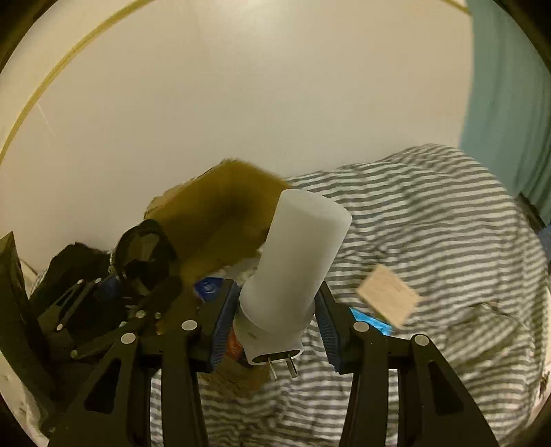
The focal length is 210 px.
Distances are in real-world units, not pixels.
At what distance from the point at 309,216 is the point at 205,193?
10.87 inches

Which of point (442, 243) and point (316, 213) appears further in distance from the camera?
point (442, 243)

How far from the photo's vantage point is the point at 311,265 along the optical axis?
0.087 metres

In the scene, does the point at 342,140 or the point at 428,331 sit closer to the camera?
the point at 428,331

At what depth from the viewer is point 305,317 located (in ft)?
0.336

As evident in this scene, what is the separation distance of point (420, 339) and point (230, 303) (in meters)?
0.090

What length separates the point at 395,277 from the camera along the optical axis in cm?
32.5

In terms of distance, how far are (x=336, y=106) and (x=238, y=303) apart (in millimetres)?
398

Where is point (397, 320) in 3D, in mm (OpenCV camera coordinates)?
(210, 157, 290)

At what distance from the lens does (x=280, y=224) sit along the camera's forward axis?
0.290 ft

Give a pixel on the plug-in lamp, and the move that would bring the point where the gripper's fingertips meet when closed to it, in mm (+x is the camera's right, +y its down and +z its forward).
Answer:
[293,265], offset (7, -21, -41)

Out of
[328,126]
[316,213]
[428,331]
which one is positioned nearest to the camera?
[316,213]

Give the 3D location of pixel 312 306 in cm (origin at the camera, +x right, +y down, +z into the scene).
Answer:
(2.0, 4.0, 10.3)

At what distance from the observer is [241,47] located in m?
0.231

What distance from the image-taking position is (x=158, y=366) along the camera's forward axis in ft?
0.202

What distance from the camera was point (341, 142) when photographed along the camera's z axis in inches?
16.39

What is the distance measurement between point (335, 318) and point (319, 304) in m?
0.017

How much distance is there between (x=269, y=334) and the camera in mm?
99
